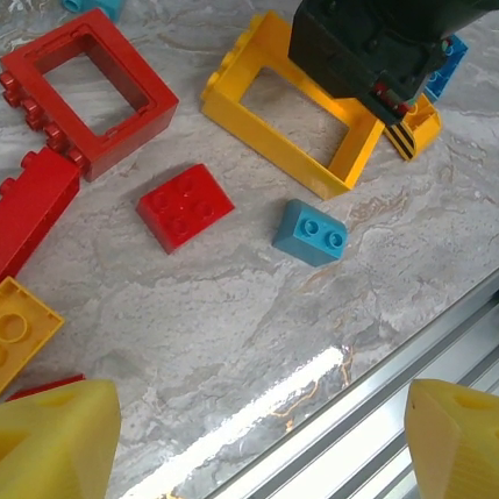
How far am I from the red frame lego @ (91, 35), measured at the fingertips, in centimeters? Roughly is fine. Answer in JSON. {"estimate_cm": 21}
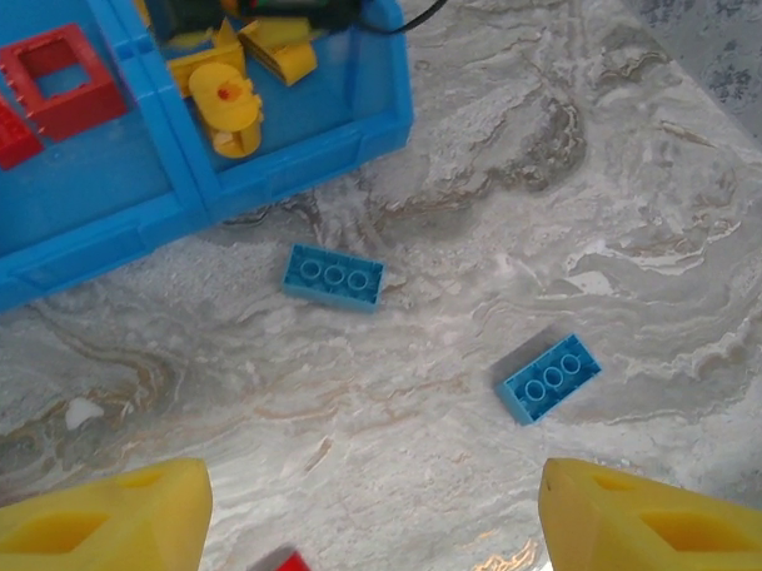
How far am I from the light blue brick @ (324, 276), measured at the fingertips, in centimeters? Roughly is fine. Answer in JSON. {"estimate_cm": 24}
